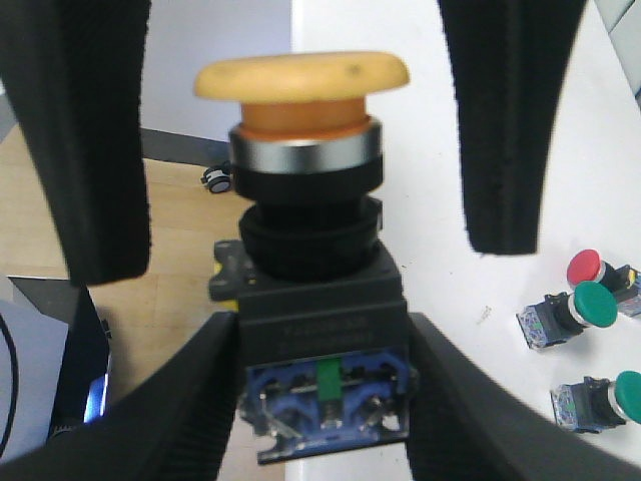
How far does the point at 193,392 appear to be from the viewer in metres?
0.08

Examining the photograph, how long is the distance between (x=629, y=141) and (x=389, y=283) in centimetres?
62.7

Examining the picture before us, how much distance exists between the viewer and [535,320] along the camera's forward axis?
1.422 ft

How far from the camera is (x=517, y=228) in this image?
10.2 centimetres

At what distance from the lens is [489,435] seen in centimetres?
6.8

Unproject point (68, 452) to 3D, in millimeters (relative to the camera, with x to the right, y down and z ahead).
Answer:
(-31, 28, 61)

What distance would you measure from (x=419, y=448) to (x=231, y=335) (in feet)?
0.14

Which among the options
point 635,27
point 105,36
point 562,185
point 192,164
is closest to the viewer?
point 105,36

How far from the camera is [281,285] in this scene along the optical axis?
0.324ft

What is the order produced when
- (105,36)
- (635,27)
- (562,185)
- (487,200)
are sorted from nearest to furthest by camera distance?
1. (105,36)
2. (487,200)
3. (562,185)
4. (635,27)

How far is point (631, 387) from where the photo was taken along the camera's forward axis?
36.8cm

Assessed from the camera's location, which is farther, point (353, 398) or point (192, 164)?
point (192, 164)

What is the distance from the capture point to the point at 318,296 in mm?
98

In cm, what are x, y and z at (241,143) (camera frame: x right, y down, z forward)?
(-1.4, -1.6, 9.4)

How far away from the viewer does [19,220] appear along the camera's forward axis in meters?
1.04

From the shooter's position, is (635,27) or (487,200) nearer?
(487,200)

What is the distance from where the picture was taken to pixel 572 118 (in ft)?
1.91

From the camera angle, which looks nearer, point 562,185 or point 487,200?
point 487,200

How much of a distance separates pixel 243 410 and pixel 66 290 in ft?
2.84

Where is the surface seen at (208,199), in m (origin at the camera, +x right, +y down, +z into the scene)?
(-0.268, -0.071, 1.219)

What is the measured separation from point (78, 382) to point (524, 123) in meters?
0.86

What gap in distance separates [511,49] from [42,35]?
78 millimetres
